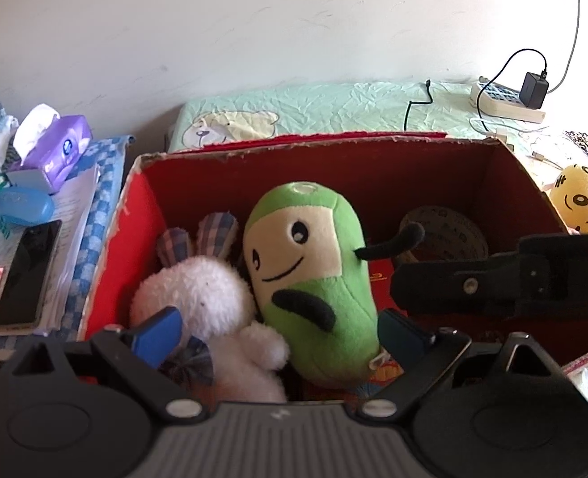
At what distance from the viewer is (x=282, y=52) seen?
0.524 meters

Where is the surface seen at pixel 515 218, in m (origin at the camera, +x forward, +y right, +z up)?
(0.216, 0.171, 0.014)

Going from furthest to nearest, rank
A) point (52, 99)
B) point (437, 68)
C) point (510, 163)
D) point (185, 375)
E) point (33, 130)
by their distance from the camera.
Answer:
point (437, 68)
point (52, 99)
point (33, 130)
point (510, 163)
point (185, 375)

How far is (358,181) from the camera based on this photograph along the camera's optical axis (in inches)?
9.67

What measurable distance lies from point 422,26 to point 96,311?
0.672m

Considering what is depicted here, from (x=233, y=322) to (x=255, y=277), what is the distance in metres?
0.031

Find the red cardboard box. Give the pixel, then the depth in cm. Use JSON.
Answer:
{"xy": [514, 183], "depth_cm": 21.1}

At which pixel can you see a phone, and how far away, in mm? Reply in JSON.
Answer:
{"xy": [29, 272], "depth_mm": 303}

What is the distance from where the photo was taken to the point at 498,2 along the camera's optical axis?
461 mm

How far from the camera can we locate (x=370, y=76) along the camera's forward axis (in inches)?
22.95

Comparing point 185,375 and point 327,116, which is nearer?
point 185,375

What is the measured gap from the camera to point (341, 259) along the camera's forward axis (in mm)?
171

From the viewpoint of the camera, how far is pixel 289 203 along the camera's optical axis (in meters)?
0.188

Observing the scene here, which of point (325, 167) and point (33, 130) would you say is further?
point (33, 130)

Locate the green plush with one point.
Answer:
(312,285)

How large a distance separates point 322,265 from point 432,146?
0.135m

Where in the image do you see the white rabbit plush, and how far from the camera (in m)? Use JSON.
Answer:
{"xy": [201, 295], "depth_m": 0.159}

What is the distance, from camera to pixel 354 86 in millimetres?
568

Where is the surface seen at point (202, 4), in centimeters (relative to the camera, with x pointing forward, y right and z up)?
(43.2, -14.7, 38.4)

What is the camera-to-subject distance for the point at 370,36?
520mm

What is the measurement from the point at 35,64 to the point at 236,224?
0.569 metres
